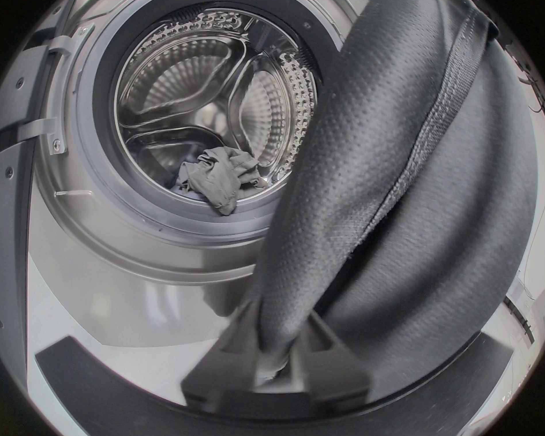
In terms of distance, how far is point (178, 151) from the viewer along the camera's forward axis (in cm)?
34.1

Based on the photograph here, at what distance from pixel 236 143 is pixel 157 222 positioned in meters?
0.34

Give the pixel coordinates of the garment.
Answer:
(341, 169)

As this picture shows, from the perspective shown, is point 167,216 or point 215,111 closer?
point 167,216

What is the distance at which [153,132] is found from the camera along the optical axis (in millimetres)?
284

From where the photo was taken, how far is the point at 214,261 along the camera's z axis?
188 mm

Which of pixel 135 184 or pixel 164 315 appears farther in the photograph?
pixel 164 315

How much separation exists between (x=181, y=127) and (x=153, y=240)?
32.4cm

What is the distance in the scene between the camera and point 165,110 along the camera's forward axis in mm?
271

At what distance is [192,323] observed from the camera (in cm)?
21.7

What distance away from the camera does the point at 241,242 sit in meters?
0.19

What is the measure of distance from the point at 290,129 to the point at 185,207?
41.4cm

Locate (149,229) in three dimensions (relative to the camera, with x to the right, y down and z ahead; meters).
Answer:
(-0.126, 0.012, 0.126)

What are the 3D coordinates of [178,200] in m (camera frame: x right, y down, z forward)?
(-0.131, -0.025, 0.188)

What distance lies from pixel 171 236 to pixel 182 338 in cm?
25.8

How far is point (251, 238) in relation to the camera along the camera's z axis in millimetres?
195

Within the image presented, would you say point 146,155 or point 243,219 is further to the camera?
point 146,155

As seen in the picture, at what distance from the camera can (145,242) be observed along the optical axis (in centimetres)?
13.0
